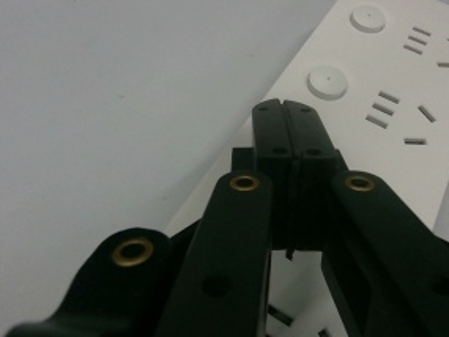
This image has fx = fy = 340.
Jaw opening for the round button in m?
Around 0.015 m
